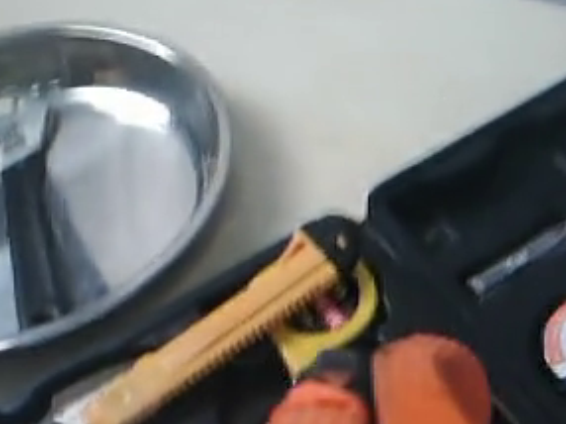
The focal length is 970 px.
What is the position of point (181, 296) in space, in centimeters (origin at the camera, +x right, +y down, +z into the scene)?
(-4.9, 4.0, 48.3)

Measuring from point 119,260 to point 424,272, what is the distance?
0.547ft

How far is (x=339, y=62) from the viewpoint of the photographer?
62.9 centimetres

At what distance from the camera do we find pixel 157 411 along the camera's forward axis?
0.450m

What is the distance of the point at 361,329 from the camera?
1.504 feet

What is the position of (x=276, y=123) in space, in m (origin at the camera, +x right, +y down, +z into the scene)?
(-0.004, -0.054, 0.600)

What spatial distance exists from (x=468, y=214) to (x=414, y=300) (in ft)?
0.236

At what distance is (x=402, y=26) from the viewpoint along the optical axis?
0.644 metres

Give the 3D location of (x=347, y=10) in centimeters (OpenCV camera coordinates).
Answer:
(4.4, -13.8, 66.3)

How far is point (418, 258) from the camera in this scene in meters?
0.482

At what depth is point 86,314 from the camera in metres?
0.475

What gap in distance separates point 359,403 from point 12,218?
0.478 m

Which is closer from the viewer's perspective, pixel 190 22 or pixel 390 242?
pixel 390 242

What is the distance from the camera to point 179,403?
1.481 ft

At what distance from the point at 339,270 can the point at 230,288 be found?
0.178 ft

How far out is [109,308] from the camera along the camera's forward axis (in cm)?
47.6

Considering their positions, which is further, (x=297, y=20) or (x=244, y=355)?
(x=297, y=20)

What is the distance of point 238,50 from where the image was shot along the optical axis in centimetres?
65.1

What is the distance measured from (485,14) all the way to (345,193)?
0.588 ft

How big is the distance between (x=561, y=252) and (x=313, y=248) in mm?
124

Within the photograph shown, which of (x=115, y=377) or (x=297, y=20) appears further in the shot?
(x=297, y=20)
